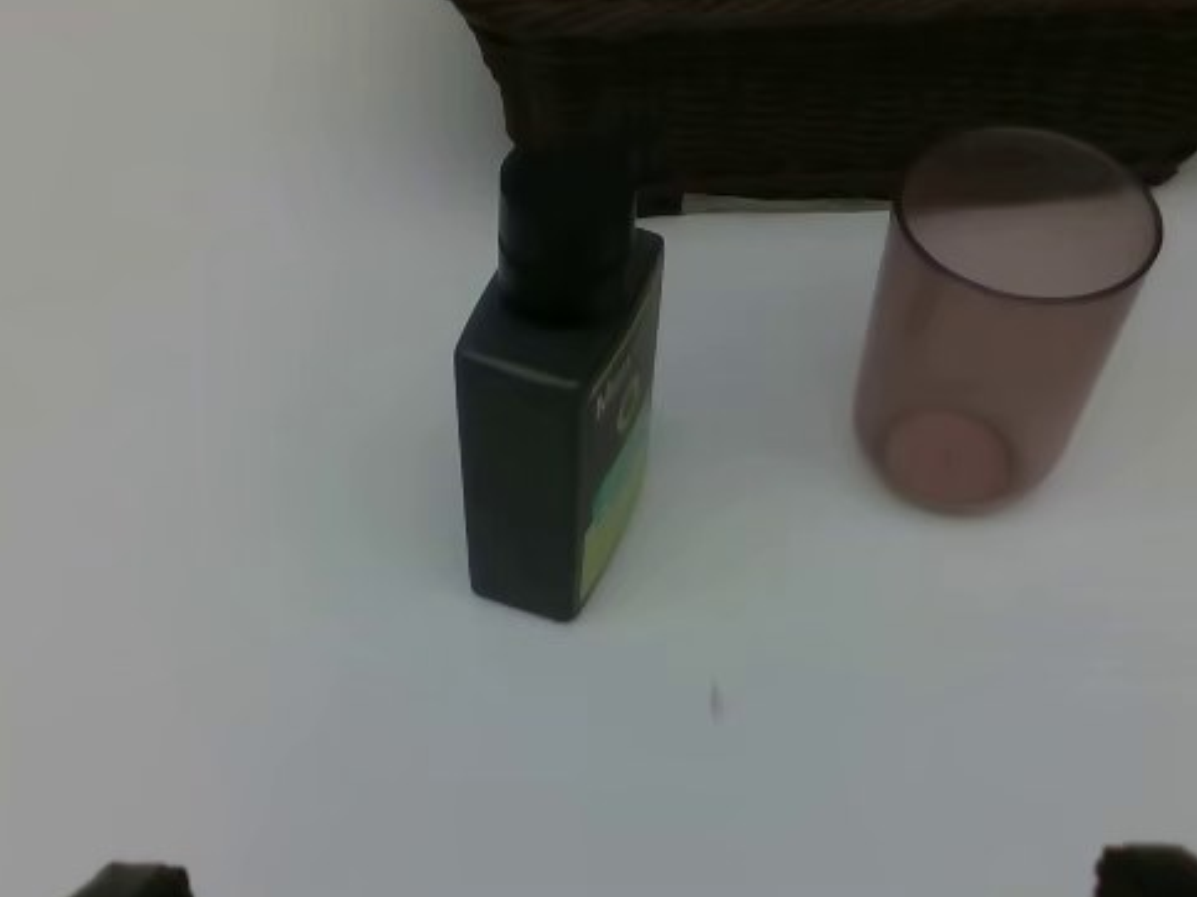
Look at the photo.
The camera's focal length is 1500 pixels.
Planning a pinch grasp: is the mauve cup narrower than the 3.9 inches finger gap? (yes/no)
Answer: yes
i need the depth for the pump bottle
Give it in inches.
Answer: 13.7
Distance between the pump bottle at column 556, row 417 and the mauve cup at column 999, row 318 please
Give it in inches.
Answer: 4.6
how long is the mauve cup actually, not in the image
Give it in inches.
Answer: 4.4
